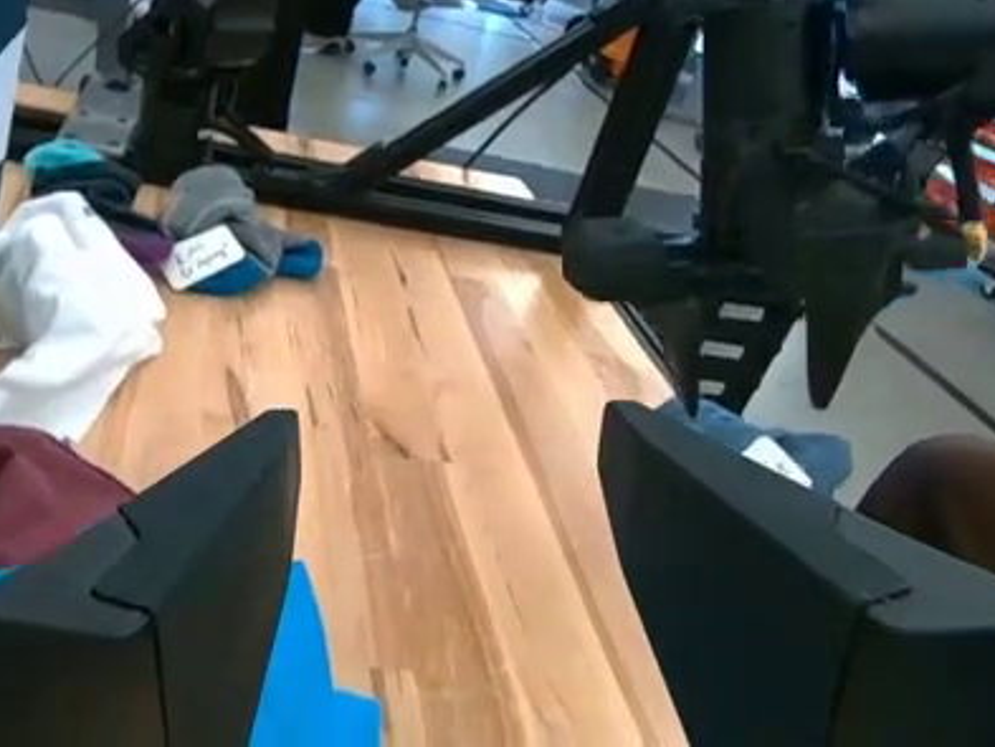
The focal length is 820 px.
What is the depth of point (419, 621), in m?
0.338
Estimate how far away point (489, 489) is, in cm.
42.5
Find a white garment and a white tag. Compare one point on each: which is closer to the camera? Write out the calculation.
White garment: at (72, 307), depth ≈ 39.1 cm
White tag: at (203, 254), depth ≈ 52.3 cm
Depths: 39.1 < 52.3
Answer: white garment
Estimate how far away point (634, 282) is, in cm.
39.5
